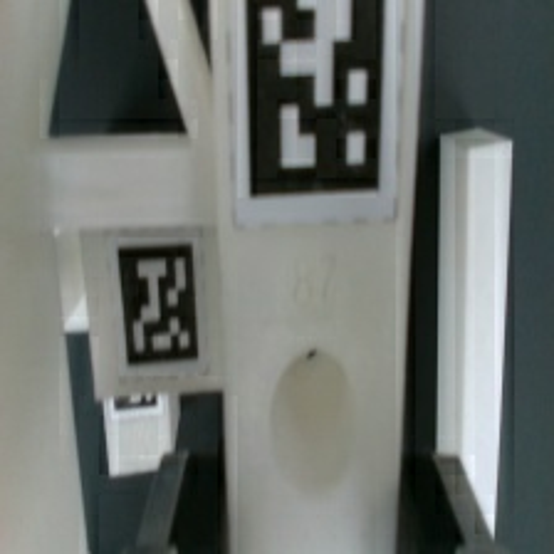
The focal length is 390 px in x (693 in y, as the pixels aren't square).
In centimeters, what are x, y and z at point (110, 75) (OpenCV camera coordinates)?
(-8.4, -5.5, 19.3)

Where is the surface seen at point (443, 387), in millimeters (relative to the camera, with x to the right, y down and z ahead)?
(94, 37, 226)

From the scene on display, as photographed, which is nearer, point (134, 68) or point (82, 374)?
point (134, 68)

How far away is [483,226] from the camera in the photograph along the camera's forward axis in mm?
184

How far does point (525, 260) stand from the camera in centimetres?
22.3

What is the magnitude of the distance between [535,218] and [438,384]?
2.92 inches

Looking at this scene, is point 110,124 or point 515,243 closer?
point 110,124

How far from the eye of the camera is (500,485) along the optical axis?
0.815ft

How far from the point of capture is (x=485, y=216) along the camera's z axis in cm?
18.3

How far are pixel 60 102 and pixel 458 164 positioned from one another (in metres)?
0.196

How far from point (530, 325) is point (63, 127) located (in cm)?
26.4

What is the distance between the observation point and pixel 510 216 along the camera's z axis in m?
0.218

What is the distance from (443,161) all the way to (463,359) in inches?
2.31

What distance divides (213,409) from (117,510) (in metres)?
0.069

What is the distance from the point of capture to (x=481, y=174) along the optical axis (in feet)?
0.589

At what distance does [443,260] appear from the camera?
0.214 metres

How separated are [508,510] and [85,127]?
0.281m

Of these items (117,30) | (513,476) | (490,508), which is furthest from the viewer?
(513,476)

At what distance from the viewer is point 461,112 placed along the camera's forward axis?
8.16 inches

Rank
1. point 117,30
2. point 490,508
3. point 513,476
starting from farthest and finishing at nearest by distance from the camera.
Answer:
point 513,476 > point 490,508 > point 117,30

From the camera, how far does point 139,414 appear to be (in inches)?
7.55

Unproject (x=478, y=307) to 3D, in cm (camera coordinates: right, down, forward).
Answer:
(9.7, 1.0, 19.2)

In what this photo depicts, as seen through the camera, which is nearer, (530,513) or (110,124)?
(110,124)
